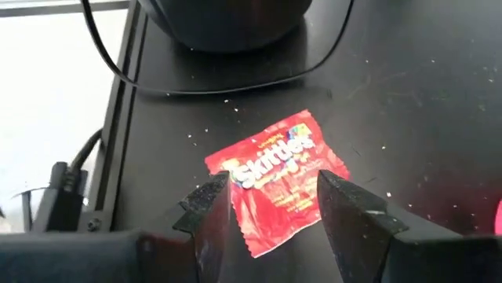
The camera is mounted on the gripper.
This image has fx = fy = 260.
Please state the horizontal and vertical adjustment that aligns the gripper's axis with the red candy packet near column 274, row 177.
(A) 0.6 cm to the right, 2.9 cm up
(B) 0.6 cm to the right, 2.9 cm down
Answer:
B
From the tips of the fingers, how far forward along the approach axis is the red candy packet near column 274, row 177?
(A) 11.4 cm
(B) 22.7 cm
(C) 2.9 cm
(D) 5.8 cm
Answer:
D
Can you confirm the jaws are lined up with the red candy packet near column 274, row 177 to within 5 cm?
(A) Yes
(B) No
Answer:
A
